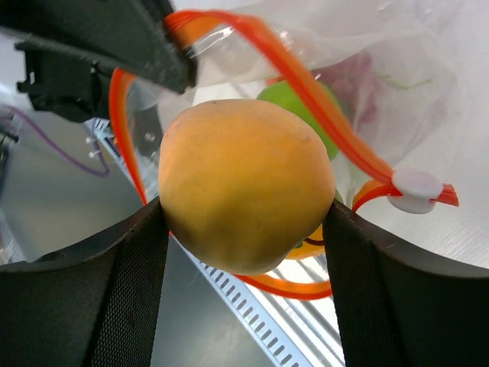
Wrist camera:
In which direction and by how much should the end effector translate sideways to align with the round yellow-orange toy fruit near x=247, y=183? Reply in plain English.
0.1 cm right, approximately.
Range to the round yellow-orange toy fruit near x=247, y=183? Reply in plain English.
Looks like 10.9 cm.
